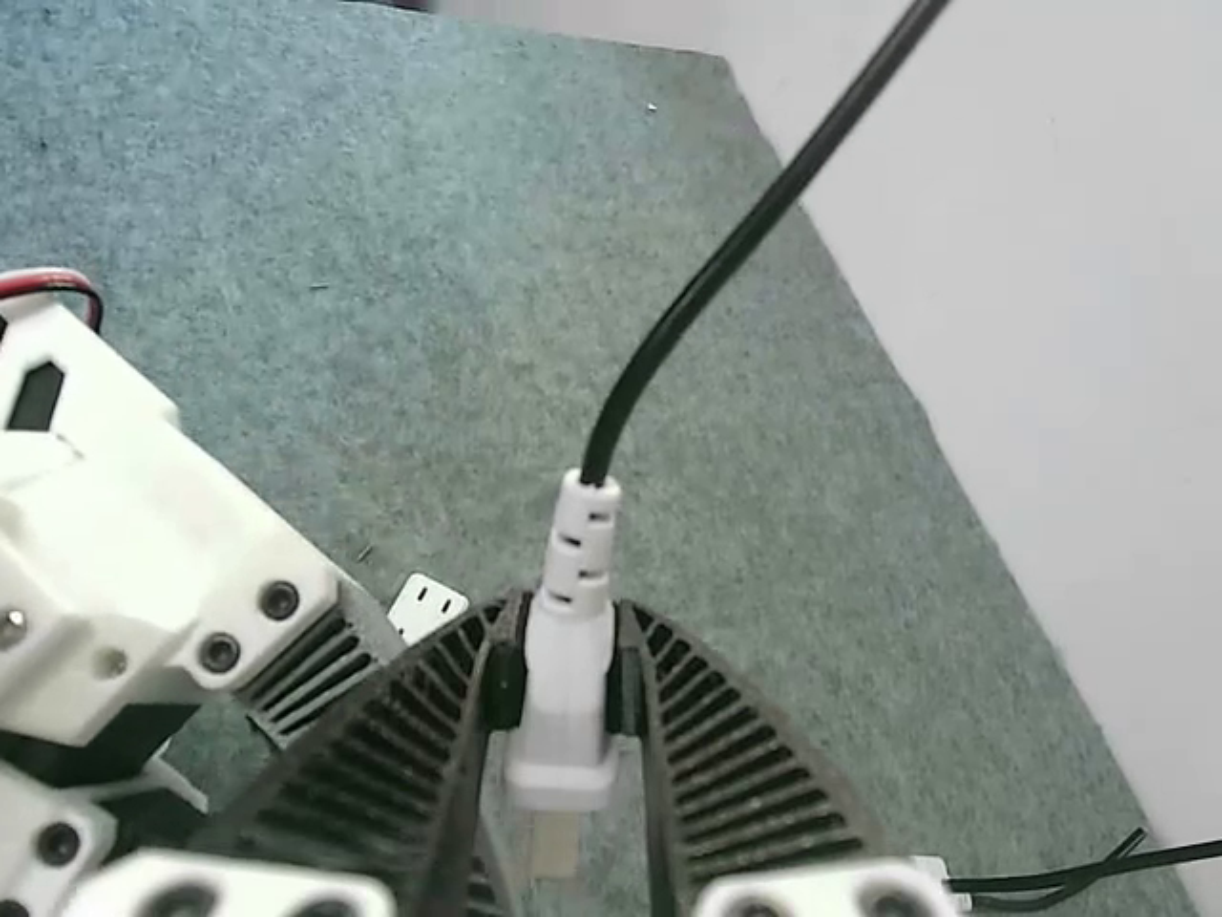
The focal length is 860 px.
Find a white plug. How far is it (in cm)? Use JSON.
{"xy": [562, 749], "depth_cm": 12.5}
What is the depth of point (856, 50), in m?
0.638
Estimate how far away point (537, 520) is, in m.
0.449
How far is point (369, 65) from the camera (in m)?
0.582
